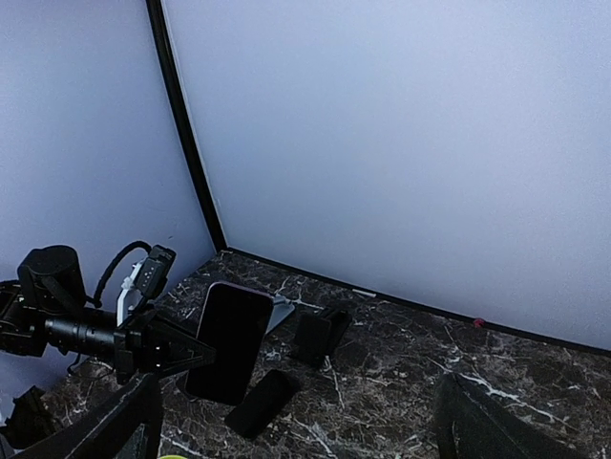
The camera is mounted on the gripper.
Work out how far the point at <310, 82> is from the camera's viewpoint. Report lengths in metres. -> 0.592 m
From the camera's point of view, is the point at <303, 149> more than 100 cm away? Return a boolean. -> false
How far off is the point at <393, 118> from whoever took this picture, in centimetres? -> 53.5 cm
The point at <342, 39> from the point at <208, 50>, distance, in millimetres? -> 359 mm
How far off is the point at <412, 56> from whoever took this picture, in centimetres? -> 45.7 cm
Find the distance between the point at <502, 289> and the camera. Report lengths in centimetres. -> 55.6 cm
